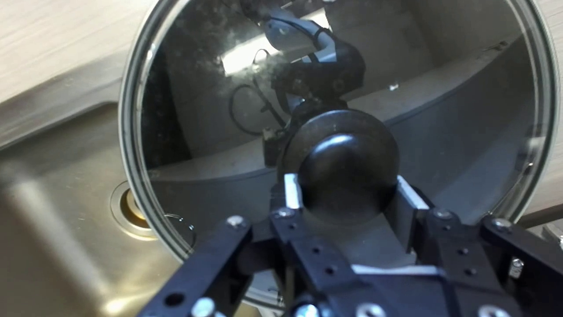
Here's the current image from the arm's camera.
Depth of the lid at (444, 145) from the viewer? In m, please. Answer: 0.204 m from the camera.
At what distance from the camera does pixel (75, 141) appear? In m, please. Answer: I'd say 0.479 m.
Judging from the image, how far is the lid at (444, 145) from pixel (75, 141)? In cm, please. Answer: Looks like 49.4 cm.
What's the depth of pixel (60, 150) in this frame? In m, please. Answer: 0.485 m.
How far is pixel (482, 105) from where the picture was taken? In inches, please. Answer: 7.7 in from the camera.
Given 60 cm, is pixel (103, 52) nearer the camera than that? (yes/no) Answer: Yes.
